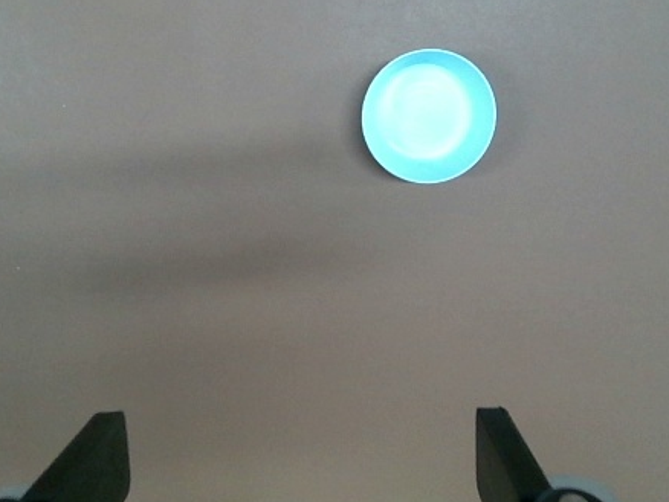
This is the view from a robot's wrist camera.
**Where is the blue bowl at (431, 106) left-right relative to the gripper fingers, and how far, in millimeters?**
Right 100 mm.

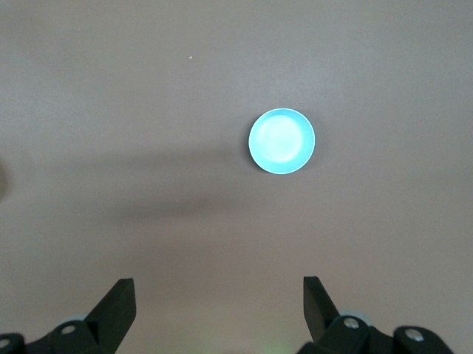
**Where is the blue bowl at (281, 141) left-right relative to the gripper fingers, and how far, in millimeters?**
Right 99 mm.

